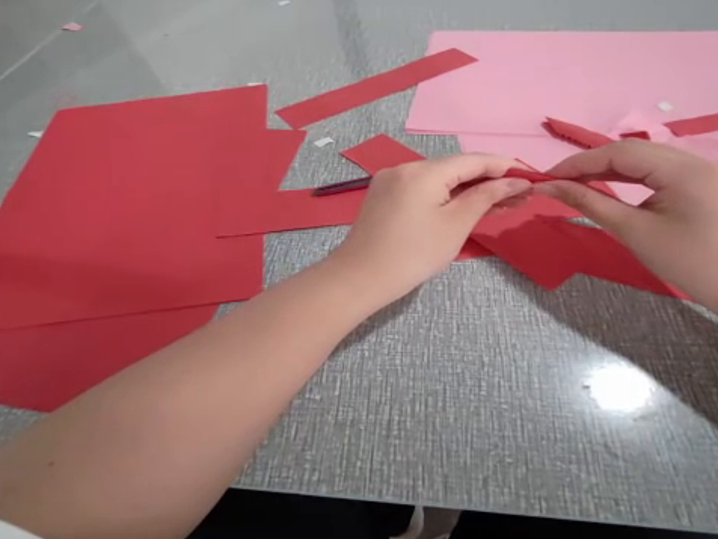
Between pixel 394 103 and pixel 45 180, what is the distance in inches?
12.03

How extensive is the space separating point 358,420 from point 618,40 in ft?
1.613

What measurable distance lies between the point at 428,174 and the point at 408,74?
282 millimetres

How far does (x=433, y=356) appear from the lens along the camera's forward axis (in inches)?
10.66

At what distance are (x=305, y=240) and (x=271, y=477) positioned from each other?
0.554 feet

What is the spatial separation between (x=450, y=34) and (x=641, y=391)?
1.529 ft

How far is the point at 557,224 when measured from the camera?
301 millimetres

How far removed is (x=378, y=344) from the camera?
0.914 ft

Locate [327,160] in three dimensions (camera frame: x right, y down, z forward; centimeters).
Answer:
(-2.5, -11.6, 36.6)

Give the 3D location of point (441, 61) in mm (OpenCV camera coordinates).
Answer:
(82, -273, 426)

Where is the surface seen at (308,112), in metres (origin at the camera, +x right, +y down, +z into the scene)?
(-0.046, -0.188, 0.405)

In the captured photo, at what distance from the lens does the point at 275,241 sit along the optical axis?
0.326 meters

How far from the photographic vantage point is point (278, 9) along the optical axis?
53.0 centimetres

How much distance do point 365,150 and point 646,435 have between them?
291 mm

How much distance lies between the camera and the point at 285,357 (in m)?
0.221

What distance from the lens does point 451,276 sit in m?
0.297

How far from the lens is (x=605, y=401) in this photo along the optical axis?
0.249 meters

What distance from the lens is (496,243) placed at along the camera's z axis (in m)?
0.302
